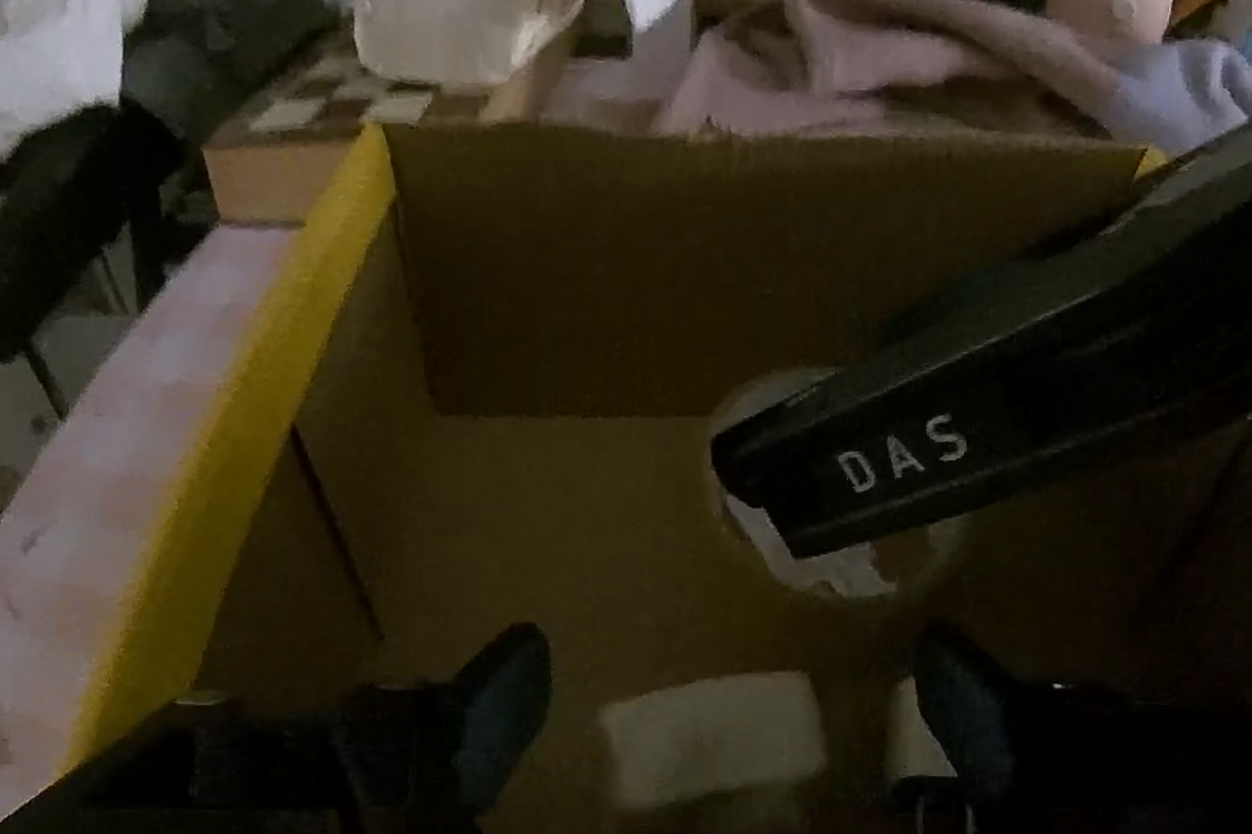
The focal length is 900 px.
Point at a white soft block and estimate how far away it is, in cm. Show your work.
Position in the image: (716, 735)
Edge pixels: (612, 756), (819, 720)
Apparent span = √((819 - 612)² + (756 - 720)²) = 210 px
Actual span ≈ 5.8 cm
Depth = focal length · actual span / apparent span = 900 · 5.8 / 210 = 24.9 cm
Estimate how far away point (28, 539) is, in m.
0.261
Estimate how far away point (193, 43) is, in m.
0.467
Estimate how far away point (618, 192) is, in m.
0.253
